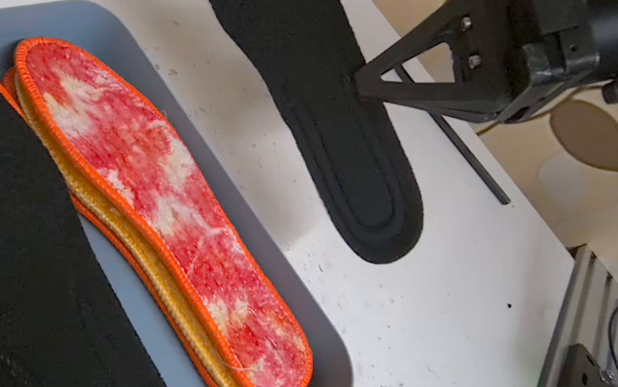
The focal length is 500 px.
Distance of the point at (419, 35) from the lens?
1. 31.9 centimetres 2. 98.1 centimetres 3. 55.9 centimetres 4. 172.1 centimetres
1
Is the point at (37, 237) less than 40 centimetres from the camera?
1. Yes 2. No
1
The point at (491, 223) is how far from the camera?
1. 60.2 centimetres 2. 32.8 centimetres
1
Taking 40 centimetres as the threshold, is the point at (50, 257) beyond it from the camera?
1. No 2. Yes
1
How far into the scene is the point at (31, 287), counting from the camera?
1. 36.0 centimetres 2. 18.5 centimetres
2
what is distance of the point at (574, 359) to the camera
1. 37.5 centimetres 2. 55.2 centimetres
2
